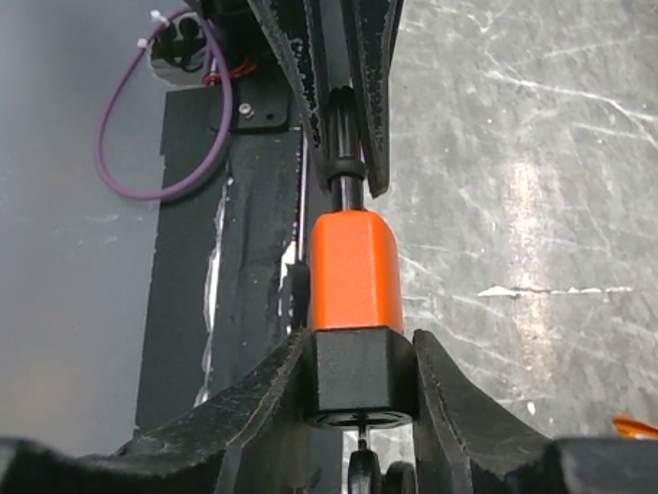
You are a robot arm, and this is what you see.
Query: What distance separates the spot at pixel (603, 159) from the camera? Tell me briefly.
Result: It's roughly 43.6 cm from the lens.
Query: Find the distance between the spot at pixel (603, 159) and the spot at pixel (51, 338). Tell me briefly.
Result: roughly 46.5 cm
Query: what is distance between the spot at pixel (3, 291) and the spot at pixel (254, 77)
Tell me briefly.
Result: Around 28.0 cm, point to point.
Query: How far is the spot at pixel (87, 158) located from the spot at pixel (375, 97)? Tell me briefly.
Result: The distance is about 45.7 cm.
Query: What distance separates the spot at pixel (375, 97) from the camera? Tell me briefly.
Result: Somewhere near 13.6 cm.
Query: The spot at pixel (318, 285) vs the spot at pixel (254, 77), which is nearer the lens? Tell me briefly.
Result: The spot at pixel (318, 285) is the nearer one.
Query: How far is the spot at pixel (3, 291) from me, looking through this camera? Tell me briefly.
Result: It's about 49.8 cm away.
